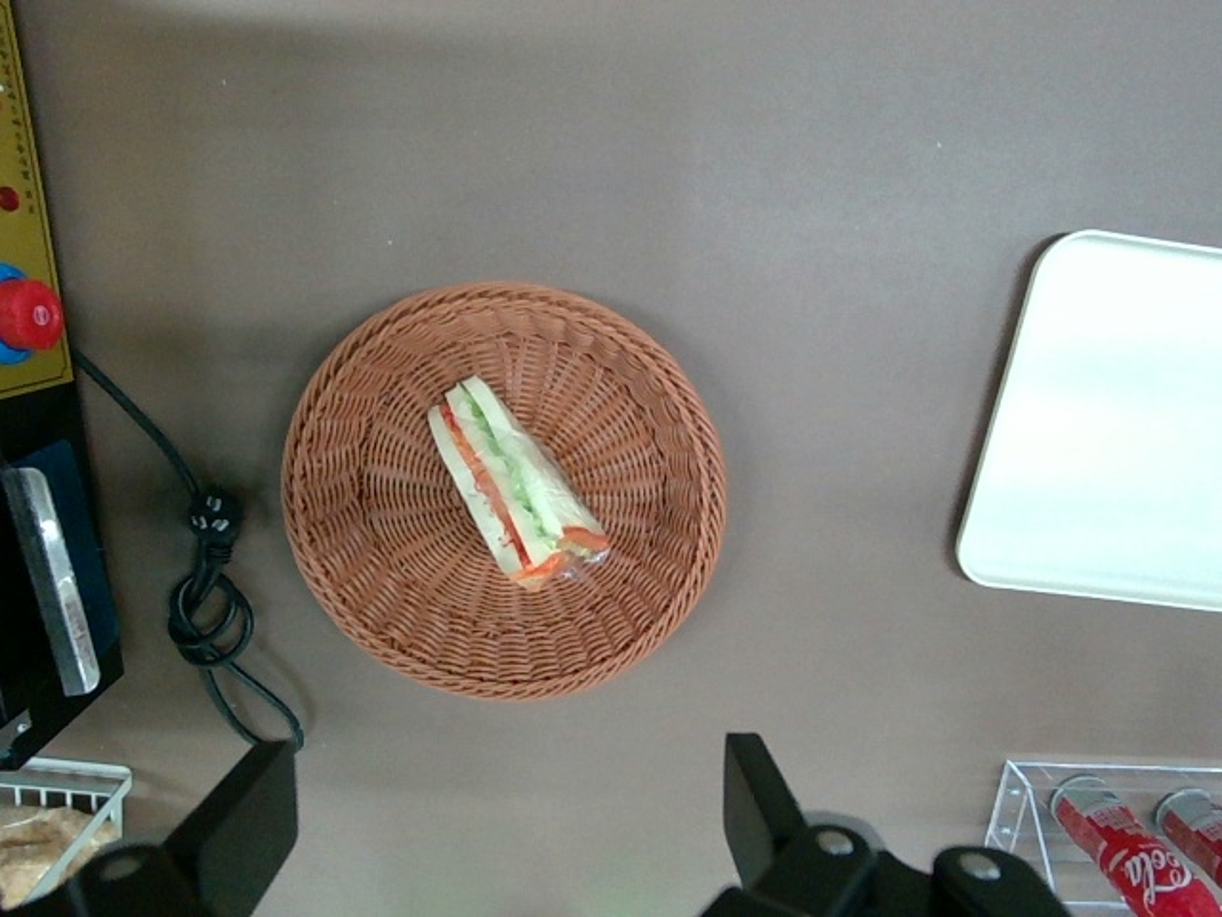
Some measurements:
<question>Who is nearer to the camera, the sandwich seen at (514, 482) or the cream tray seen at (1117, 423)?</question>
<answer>sandwich</answer>
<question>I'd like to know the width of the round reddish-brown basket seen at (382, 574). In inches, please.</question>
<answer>11</answer>
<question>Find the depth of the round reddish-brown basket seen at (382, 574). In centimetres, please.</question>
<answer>54</answer>
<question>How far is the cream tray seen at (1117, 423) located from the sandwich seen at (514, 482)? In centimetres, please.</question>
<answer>44</answer>
